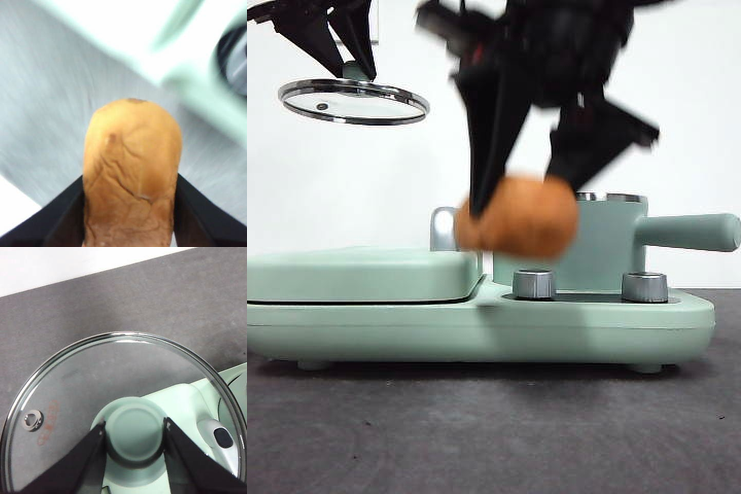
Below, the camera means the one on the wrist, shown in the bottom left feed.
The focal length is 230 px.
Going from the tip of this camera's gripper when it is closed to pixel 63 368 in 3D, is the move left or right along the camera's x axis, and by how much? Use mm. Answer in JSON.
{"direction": "left", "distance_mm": 50}

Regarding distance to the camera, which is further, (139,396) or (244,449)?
(139,396)

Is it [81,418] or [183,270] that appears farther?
[183,270]

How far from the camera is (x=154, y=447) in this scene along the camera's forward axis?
107 millimetres

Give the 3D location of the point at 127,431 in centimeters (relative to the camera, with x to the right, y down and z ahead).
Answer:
(0.2, 2.9, 11.0)

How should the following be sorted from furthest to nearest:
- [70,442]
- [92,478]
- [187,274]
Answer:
[187,274], [70,442], [92,478]

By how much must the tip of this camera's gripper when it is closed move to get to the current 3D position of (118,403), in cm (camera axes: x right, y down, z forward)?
(-1.0, -1.2, -0.1)

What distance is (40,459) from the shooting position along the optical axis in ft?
0.525

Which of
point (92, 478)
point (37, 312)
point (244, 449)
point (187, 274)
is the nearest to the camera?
point (92, 478)

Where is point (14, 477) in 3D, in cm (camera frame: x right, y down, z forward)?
(-6.5, 6.4, 14.4)

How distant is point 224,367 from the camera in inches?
17.36

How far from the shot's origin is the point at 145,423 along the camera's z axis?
0.111 metres

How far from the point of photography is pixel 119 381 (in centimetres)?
41.6

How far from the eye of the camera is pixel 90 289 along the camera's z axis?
19.96 inches

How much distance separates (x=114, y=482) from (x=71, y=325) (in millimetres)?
397

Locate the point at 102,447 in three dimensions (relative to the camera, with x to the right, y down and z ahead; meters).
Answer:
(-0.010, 0.034, 0.105)

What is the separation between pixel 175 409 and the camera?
0.322 meters

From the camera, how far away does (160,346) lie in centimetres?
17.7

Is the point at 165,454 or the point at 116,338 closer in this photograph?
the point at 165,454

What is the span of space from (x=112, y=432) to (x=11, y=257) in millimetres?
428

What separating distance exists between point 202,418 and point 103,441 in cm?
24.0

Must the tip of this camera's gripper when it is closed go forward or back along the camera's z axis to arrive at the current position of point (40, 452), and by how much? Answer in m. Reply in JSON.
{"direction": "forward", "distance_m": 0.039}

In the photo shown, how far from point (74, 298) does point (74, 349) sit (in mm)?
358

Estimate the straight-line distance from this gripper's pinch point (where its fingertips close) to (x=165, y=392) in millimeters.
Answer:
217

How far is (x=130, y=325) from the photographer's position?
0.473 meters

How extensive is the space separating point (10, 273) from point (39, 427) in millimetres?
389

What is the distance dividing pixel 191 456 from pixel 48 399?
0.385 ft
